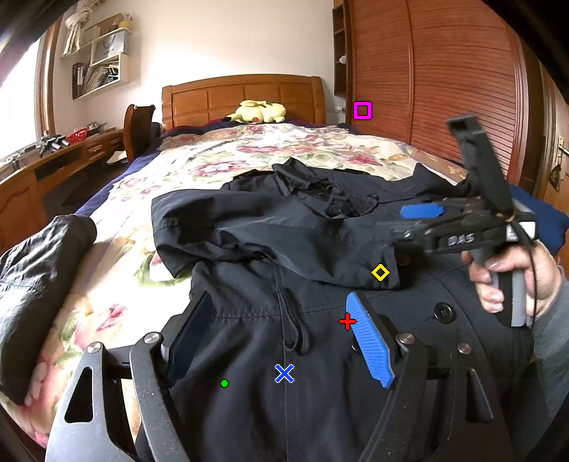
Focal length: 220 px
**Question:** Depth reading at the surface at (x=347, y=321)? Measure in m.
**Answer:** It's roughly 0.184 m from the lens.

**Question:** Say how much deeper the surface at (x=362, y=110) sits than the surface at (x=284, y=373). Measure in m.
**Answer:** Looks like 1.244 m.

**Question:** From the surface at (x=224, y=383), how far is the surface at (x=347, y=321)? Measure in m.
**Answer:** About 0.118 m apart.

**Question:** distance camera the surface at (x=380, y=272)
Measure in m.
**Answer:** 0.218 m.

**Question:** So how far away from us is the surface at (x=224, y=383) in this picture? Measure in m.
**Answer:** I'd say 0.137 m.

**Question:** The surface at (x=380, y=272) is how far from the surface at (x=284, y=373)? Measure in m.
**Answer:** Best guess: 0.144 m.

